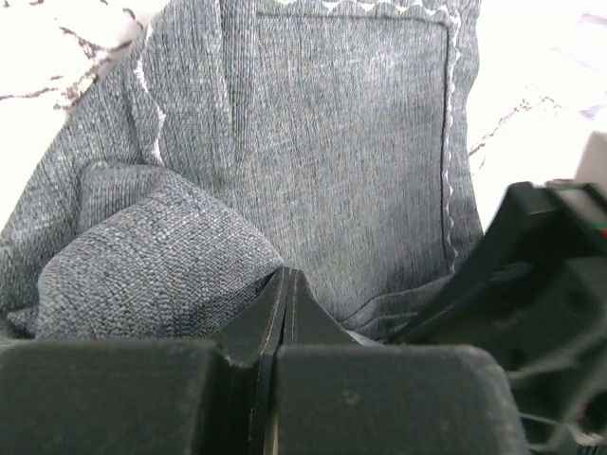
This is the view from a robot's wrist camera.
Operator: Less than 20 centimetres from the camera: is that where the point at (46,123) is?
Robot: Yes.
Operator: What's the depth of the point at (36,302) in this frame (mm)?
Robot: 105 millimetres.
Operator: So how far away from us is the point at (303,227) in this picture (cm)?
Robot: 16.6 centimetres.
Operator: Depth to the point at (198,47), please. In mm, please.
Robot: 112 millimetres.
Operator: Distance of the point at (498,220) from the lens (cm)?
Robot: 15.7 centimetres.
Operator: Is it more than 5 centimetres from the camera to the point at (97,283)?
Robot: Yes.
